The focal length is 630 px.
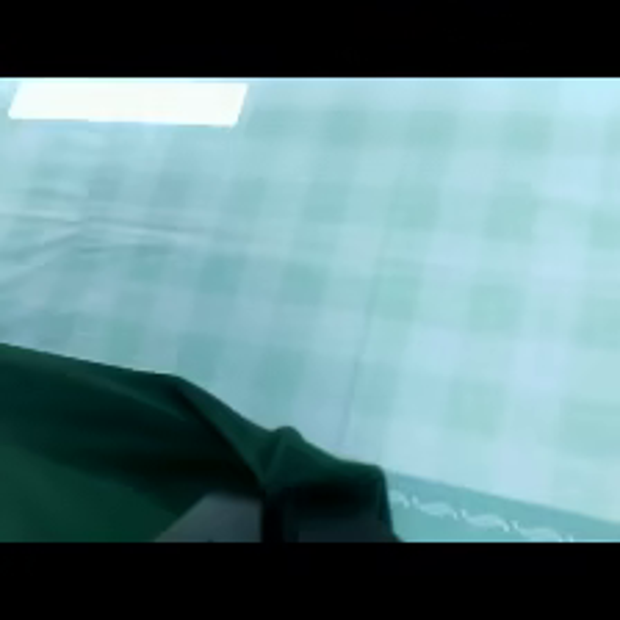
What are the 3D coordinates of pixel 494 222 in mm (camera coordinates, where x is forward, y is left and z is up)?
(511, -181, 98)

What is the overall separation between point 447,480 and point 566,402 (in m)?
0.101

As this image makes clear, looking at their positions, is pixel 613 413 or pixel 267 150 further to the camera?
pixel 267 150

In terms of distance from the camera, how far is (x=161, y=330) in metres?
0.577

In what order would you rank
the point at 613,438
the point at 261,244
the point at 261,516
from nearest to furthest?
the point at 261,516 < the point at 613,438 < the point at 261,244

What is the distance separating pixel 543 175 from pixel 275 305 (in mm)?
240

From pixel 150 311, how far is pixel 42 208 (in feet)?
0.601

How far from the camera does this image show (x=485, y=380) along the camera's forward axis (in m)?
0.476

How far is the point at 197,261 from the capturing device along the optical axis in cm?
58.6

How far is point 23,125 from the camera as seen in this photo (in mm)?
702

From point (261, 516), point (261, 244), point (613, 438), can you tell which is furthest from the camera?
point (261, 244)

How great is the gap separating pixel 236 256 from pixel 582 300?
0.937 ft

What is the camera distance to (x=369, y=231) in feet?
1.779

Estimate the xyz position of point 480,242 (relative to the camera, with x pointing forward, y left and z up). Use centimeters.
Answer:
(50.9, -16.9, 8.2)

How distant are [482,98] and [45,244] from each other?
436 millimetres

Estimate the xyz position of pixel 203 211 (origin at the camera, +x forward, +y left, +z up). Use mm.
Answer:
(598, 62, 125)

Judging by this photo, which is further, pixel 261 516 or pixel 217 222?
pixel 217 222

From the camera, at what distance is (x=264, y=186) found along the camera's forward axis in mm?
590

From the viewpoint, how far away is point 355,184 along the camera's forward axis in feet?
1.842

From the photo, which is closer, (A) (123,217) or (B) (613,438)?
(B) (613,438)

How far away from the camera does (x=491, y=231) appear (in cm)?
51.0

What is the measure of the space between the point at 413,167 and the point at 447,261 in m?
0.094

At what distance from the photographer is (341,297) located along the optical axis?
1.749 feet
